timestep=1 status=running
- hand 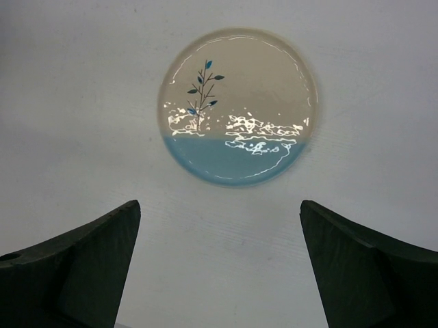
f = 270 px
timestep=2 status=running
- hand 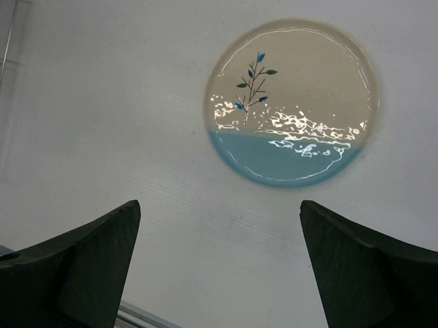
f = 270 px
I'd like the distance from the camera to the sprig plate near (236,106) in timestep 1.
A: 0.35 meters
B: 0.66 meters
A
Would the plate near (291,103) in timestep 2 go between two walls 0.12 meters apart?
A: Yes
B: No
B
